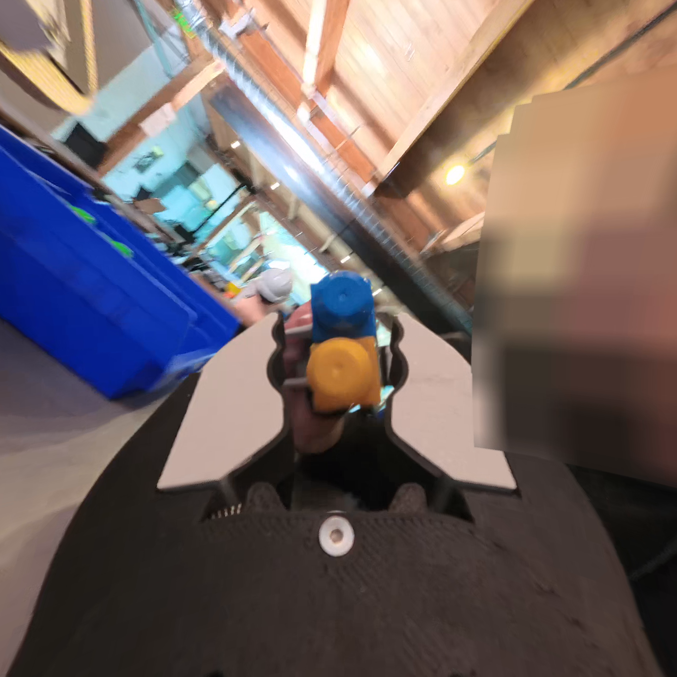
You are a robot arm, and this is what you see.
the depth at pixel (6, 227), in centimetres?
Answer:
about 21.2 centimetres
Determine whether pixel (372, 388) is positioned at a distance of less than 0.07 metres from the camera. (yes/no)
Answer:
no
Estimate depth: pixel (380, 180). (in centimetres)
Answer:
about 362.6 centimetres
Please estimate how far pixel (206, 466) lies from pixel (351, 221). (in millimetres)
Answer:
about 4651 millimetres
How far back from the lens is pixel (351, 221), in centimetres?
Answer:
about 434.0 centimetres
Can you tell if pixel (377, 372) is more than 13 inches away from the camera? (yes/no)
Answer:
no
